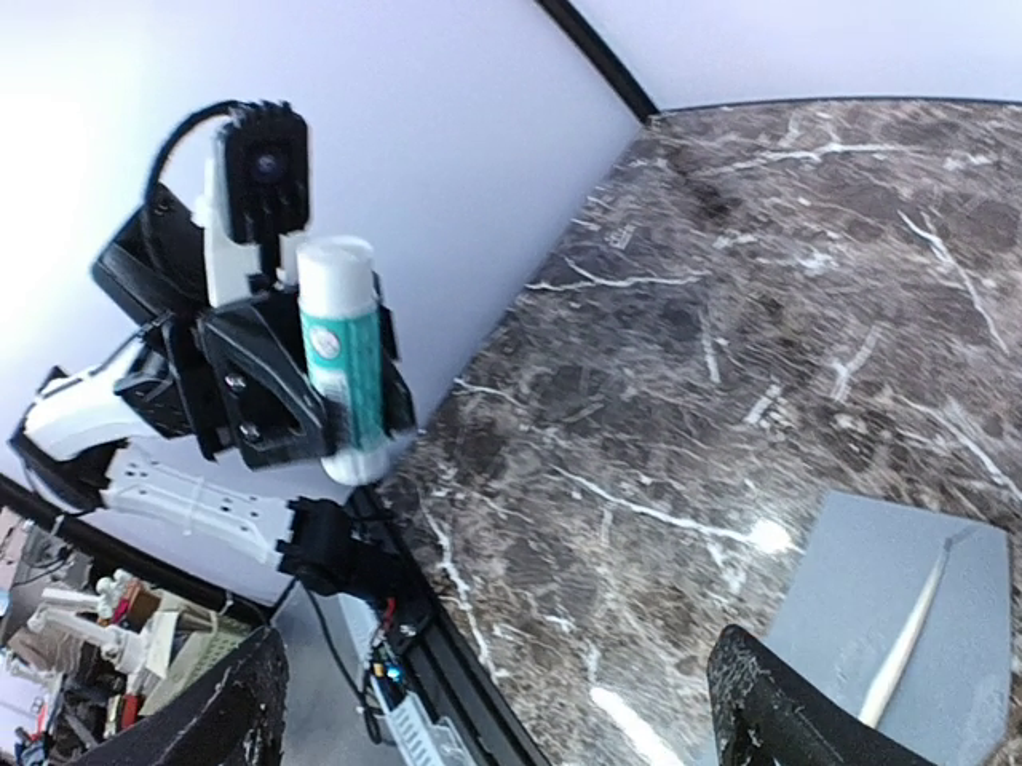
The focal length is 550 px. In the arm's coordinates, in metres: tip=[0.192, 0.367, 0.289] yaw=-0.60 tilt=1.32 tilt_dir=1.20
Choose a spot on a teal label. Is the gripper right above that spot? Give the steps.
Teal label: at (342, 347)
Where the gripper would land: (811, 726)
Gap right in the picture ≈ -0.032 m
Gap up in the picture ≈ 0.086 m
Picture right, in the arm's axes = (cos(yaw), sin(yaw)) = (cos(-0.60), sin(-0.60)) = (0.825, -0.565)
Picture up, in the arm's axes = (-sin(yaw), cos(yaw)) = (0.565, 0.825)
Move = gap right × picture right + gap up × picture up = -0.032 × (0.825, -0.565) + 0.086 × (0.565, 0.825) = (0.022, 0.089) m
Target = tip + move = (0.192, 0.367) + (0.022, 0.089) = (0.214, 0.456) m
Length of the move = √(0.022² + 0.089²) = 0.092 m
Lined up (within 0.02 m)? 0.092 ≥ 0.02, so no
